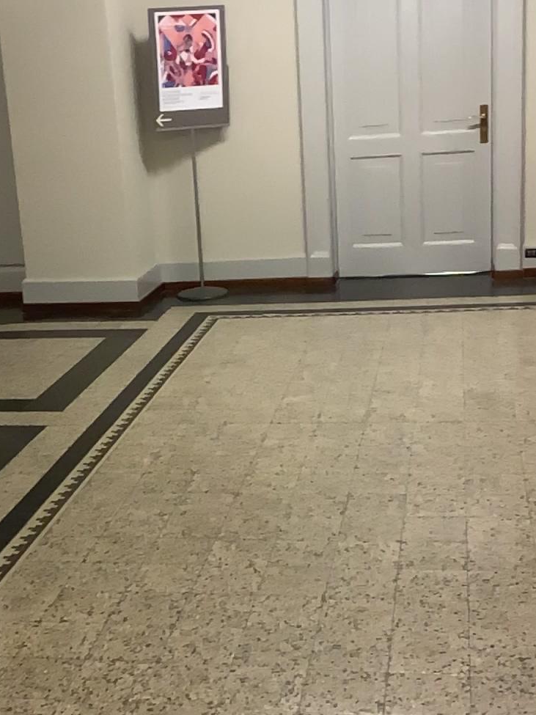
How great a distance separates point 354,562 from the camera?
358 cm

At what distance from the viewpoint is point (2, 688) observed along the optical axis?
2946mm

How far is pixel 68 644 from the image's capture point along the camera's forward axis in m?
3.16

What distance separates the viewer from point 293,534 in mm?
3800

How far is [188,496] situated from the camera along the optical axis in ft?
13.6

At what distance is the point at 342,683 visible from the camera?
2.91m

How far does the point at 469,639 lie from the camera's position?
3.09 meters
